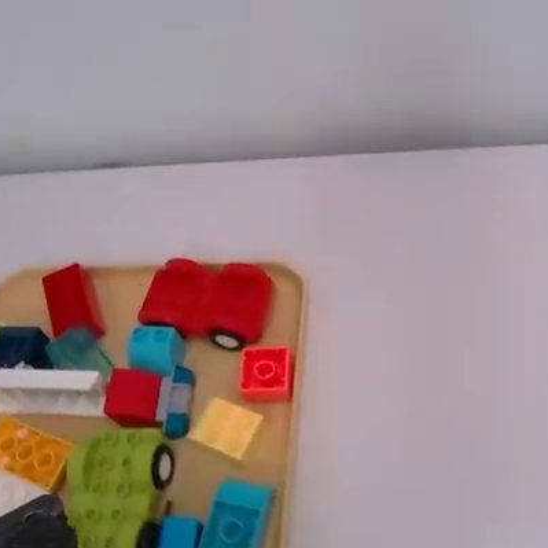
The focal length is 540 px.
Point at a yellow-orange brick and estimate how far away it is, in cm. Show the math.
Position in the image: (25, 451)
Endpoints: (17, 474), (38, 428)
Size in pixels = √((38 - 17)² + (474 - 428)²) = 51 px
True size ≈ 3.2 cm
Depth = focal length · true size / size in pixels = 540 · 3.2 / 51 = 33.9 cm
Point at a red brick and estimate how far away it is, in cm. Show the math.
Position in the image: (268, 372)
Endpoints: (266, 346), (266, 400)
Size in pixels = 400 - 346 = 54 px
True size ≈ 3.7 cm
Depth = focal length · true size / size in pixels = 540 · 3.7 / 54 = 37.0 cm
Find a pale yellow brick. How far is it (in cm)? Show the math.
Position in the image: (227, 430)
Endpoints: (216, 450), (236, 405)
Size in pixels = √((236 - 216)² + (450 - 405)²) = 49 px
True size ≈ 3.1 cm
Depth = focal length · true size / size in pixels = 540 · 3.1 / 49 = 34.2 cm
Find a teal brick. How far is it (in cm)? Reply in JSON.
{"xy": [235, 533], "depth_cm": 31.0}
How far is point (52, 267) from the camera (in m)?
0.453
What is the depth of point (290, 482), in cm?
34.2
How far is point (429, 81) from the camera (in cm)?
43.8
